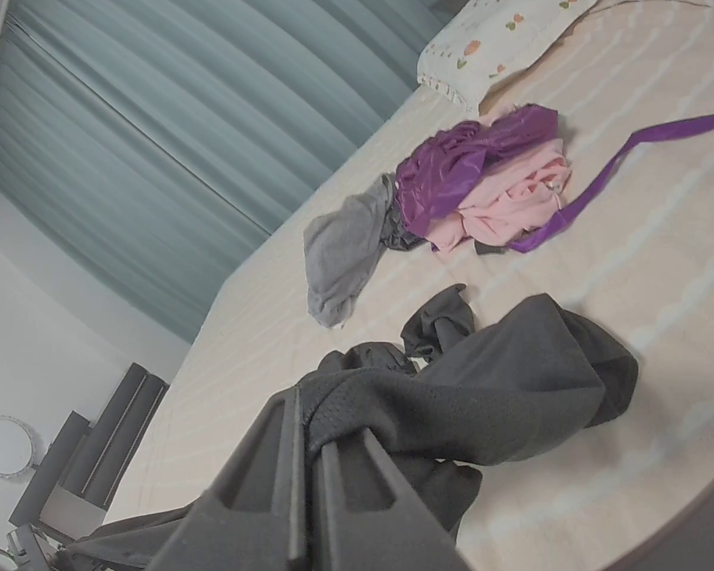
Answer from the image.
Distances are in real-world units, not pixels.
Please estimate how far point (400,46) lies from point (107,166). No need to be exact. approx. 6 feet
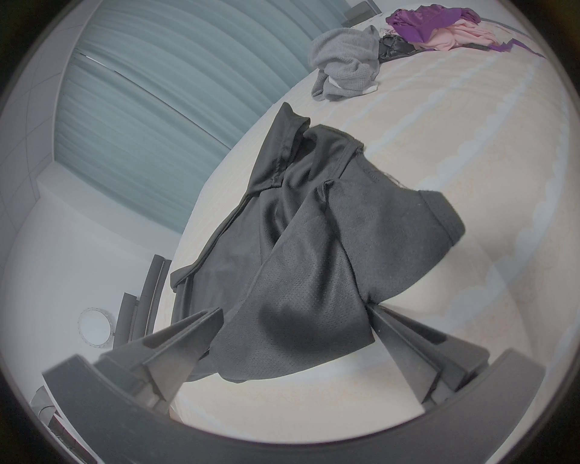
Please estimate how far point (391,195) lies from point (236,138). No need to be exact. approx. 5 feet
